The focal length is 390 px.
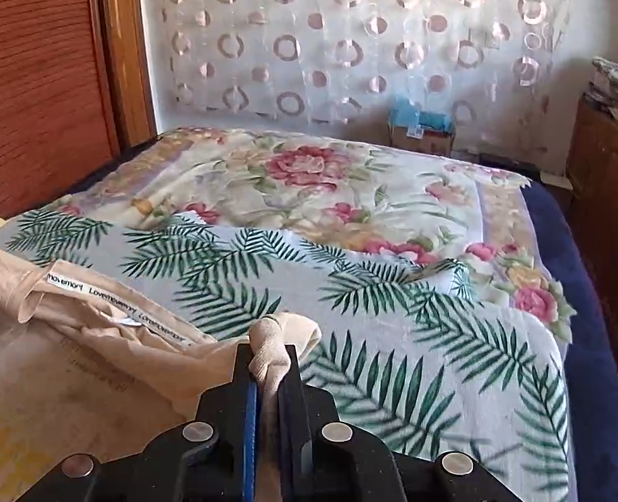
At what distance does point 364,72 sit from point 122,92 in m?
1.148

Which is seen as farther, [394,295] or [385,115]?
[385,115]

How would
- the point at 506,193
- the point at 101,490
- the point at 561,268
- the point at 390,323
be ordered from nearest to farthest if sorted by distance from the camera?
the point at 101,490 → the point at 390,323 → the point at 561,268 → the point at 506,193

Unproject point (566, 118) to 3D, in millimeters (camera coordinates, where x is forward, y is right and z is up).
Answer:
(1565, 1313, 654)

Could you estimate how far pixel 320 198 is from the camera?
0.978 m

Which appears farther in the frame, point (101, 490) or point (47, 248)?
point (47, 248)

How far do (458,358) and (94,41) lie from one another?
1.400 meters

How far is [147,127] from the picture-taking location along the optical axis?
214.5 cm

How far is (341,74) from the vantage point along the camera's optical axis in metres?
1.818

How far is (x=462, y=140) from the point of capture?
5.852 feet

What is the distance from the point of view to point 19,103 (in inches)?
32.65

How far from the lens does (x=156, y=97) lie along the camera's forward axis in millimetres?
2124

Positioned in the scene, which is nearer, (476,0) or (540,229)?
(540,229)

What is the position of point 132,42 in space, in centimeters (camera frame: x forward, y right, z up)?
(180.3, -96.2, 118.6)

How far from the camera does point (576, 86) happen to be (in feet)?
4.793

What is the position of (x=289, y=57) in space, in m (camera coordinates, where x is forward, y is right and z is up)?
(1.826, -0.079, 0.993)

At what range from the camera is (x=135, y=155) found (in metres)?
1.145

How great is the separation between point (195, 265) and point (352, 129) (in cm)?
181.4

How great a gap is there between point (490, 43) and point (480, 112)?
35.6 cm

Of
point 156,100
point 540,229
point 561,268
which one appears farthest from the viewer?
point 156,100

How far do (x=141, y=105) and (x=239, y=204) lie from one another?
1561mm

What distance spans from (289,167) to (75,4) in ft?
2.995

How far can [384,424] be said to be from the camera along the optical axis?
182mm
